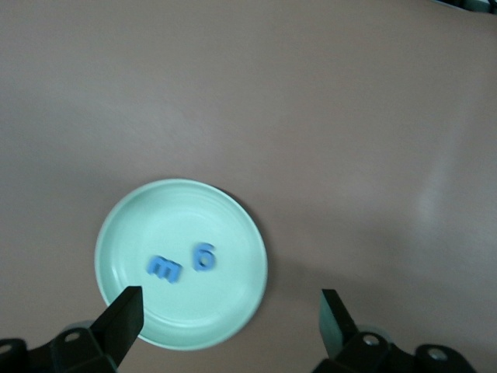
* **gripper tip distance to the green plate located at (176,238):** 21.9 centimeters.
